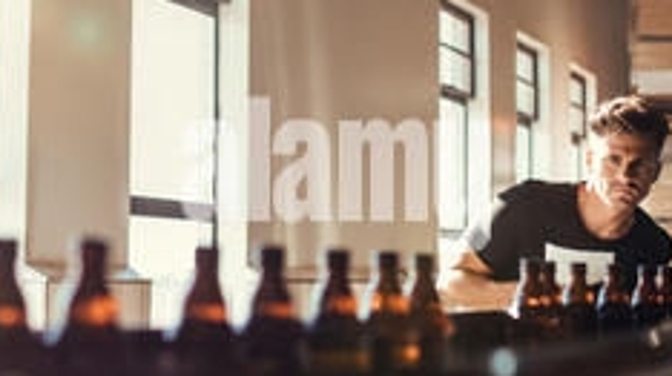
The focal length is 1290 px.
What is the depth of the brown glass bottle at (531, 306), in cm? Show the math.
Endpoints: (526, 259), (530, 342)
True size ≈ 14.0 cm
Size in pixels = √((530 - 526)² + (342 - 259)²) = 83 px
Distance = focal length · true size / size in pixels = 1290 · 14.0 / 83 = 217.6 cm
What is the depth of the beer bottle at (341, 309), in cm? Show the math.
Endpoints: (328, 249), (348, 373)
True size ≈ 14.9 cm
Size in pixels = √((348 - 328)² + (373 - 249)²) = 126 px
Distance = focal length · true size / size in pixels = 1290 · 14.9 / 126 = 152.5 cm
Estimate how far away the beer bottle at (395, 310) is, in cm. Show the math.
Endpoints: (379, 251), (398, 369)
True size ≈ 16.8 cm
Size in pixels = √((398 - 379)² + (369 - 251)²) = 120 px
Distance = focal length · true size / size in pixels = 1290 · 16.8 / 120 = 180.6 cm
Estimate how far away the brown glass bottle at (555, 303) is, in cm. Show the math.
Endpoints: (547, 262), (558, 338)
True size ≈ 13.1 cm
Size in pixels = √((558 - 547)² + (338 - 262)²) = 77 px
Distance = focal length · true size / size in pixels = 1290 · 13.1 / 77 = 219.5 cm
